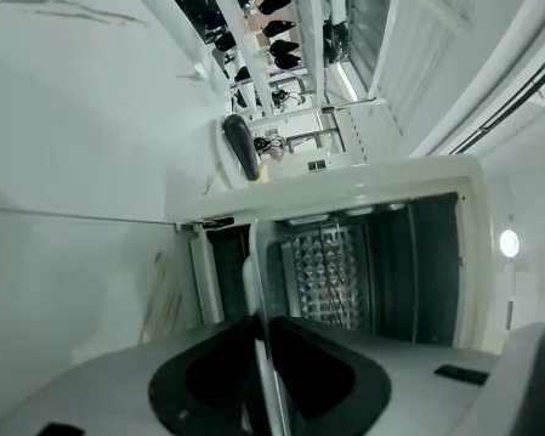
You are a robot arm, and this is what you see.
What distance separates pixel (124, 145) from the camera? [metres]
=> roughly 0.111 m
Verify: pixel (115, 322) has smaller depth from the camera than pixel (131, 267). Answer yes or no.
=> yes
What depth does the camera see pixel (118, 85) at? [metres]
=> roughly 0.102 m
What is the depth value of pixel (283, 68)? [metres]
=> roughly 1.508 m
Which sits further from the lens, pixel (302, 139) or pixel (132, 215)?
=> pixel (302, 139)
